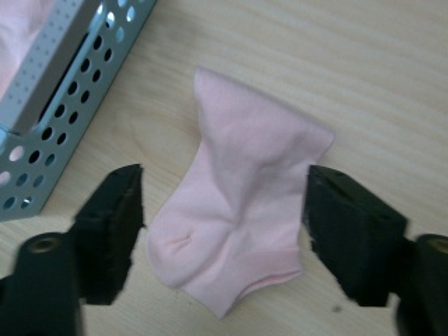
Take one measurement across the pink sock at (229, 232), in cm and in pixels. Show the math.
Real span ≈ 13.4 cm
Edge pixels: (207, 306), (271, 98)
Apparent span = sqrt((271 - 207)^2 + (306 - 98)^2) = 218 px
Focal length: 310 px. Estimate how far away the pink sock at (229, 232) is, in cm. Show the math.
Depth = focal length * real span / apparent span = 310 * 13.4 / 218 = 19.1 cm
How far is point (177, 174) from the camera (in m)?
0.200
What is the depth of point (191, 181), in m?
0.198
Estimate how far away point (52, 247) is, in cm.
6.6
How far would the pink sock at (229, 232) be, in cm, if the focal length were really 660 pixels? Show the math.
Depth = focal length * real span / apparent span = 660 * 13.4 / 218 = 40.6 cm
